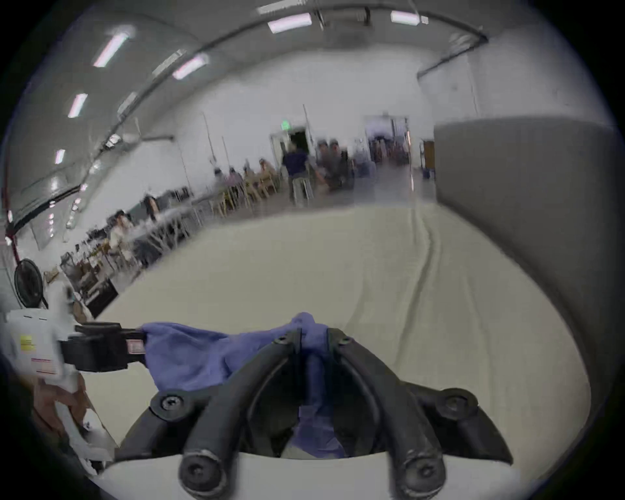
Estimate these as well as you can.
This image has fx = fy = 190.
[request] Estimate the true distance between the surface at <389, 262> and the surface at <364, 239>. Report lengths in cm.
[reply] 20.2
[request] How far from the camera would you say the surface at <371, 207> is in cm?
[reply] 114.1
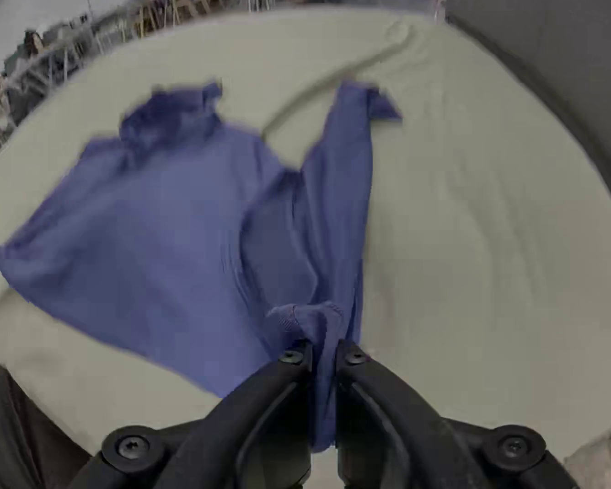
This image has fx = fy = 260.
[request] Estimate the true distance between the surface at <315, 93> and the surface at <436, 252>. Report lengths in cm.
[reply] 29.8
[request] How far from the camera would you say the surface at <315, 93> is in cm?
[reply] 35.5
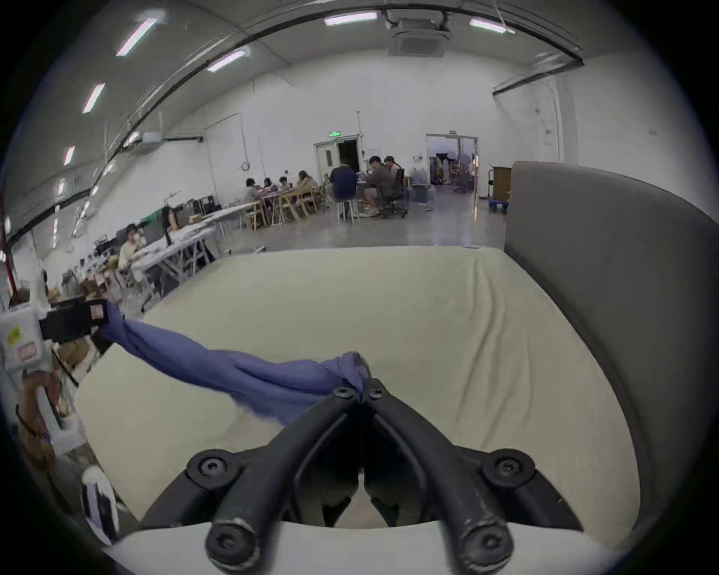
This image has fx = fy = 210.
[request] Estimate the true distance between the surface at <295, 162> and the surface at <197, 421>. Report lengths in cm.
[reply] 745.5
[request] How far from the camera would you say the surface at <431, 368> is in cm?
[reply] 47.2
